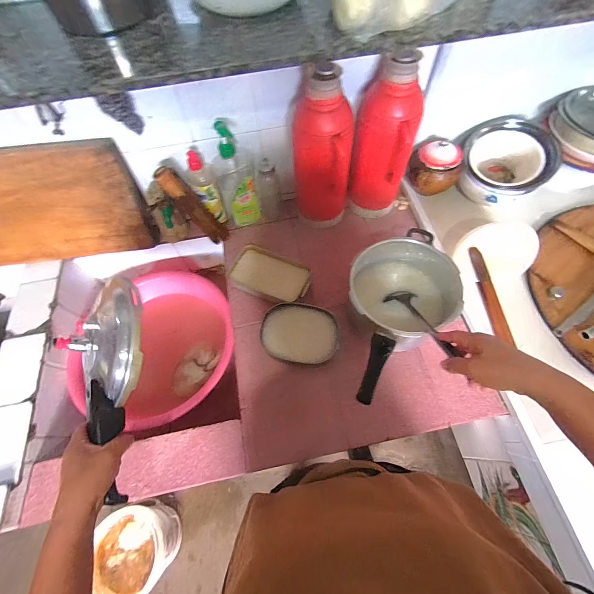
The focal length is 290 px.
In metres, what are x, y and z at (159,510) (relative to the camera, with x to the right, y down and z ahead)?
(-0.488, 0.755, 1.025)

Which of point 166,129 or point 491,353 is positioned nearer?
point 491,353

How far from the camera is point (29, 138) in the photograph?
565 mm

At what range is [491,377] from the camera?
1.189ft

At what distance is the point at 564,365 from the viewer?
604mm

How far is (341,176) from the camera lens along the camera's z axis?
651mm

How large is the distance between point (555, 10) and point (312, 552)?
72.1 cm

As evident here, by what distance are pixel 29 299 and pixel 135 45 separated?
66.4 centimetres

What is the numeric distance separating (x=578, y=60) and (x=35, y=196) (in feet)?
4.718

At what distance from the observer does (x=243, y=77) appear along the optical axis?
1.927ft

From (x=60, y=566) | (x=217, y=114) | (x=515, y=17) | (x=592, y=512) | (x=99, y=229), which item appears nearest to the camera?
(x=60, y=566)

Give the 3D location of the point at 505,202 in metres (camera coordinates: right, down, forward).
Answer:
(0.514, -0.233, 0.714)

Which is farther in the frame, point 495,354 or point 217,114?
point 217,114

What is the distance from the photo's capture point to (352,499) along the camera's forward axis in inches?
12.78

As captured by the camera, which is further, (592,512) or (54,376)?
(54,376)

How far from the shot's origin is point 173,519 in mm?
1062

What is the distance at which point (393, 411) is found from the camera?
585 millimetres

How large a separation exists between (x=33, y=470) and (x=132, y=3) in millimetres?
850

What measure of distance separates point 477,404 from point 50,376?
0.928 m

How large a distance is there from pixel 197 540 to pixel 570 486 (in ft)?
4.074

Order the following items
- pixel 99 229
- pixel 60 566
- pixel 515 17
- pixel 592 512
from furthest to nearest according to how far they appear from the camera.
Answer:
pixel 99 229 > pixel 592 512 > pixel 515 17 > pixel 60 566

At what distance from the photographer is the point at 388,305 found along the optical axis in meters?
0.606

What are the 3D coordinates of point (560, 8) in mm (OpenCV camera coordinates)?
(366, -401, 403)
